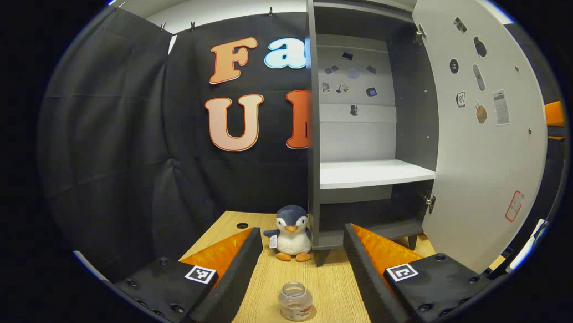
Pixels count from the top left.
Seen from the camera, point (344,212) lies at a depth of 58.3 centimeters.
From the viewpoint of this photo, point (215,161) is 88.9 centimeters away.
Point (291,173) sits 85.0 centimeters from the camera.
